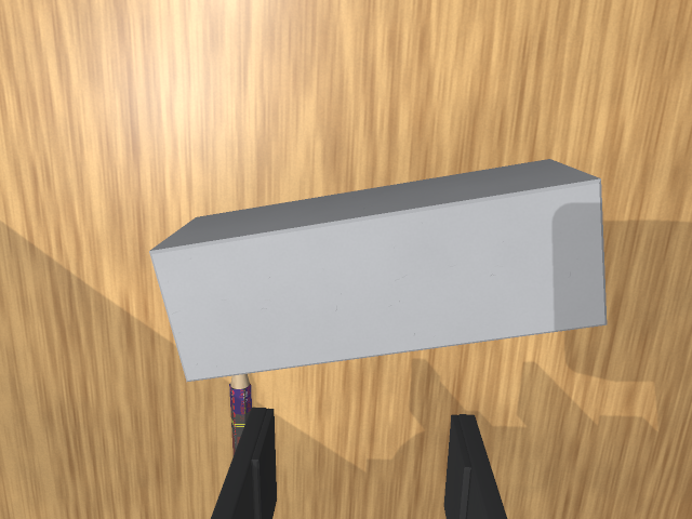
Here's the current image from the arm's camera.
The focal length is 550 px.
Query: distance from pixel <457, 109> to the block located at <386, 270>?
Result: Around 0.071 metres
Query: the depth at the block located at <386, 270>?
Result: Around 0.164 metres
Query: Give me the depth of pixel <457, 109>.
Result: Around 0.196 metres
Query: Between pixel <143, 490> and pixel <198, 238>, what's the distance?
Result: Around 0.146 metres
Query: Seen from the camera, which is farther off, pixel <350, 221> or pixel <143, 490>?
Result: Pixel <143, 490>
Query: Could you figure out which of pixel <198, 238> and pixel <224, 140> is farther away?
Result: Pixel <224, 140>
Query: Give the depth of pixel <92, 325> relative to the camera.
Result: Around 0.228 metres
